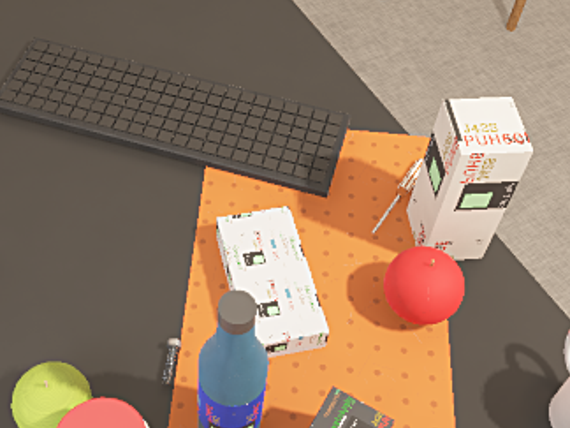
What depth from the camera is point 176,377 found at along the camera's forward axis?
2.819 feet

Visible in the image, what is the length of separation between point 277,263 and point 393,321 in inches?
5.44

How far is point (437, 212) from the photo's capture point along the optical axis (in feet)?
2.94

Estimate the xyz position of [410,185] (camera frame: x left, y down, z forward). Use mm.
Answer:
(-148, -34, 1016)

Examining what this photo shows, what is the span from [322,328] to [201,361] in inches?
7.43

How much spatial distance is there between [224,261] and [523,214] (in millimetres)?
1322

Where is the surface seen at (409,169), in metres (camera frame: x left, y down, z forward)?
(-0.150, -0.054, 1.043)

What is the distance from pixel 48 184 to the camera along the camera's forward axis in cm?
98.8

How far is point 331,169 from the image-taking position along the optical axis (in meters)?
1.01

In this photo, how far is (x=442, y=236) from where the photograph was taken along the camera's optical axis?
3.044ft

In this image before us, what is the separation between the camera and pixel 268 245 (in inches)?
36.26

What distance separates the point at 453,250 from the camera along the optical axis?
0.95 metres

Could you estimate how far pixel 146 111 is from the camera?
104.2 cm
